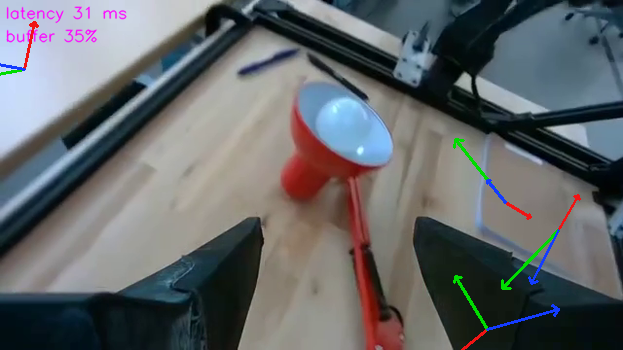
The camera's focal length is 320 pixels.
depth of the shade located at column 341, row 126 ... 320 mm
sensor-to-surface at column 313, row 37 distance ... 603 mm
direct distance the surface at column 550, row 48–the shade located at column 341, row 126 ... 3699 mm
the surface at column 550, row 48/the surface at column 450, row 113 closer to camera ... The surface at column 450, row 113
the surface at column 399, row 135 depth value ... 538 mm
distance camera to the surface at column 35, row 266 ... 308 mm
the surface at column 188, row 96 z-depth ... 472 mm
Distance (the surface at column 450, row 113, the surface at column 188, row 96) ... 466 mm
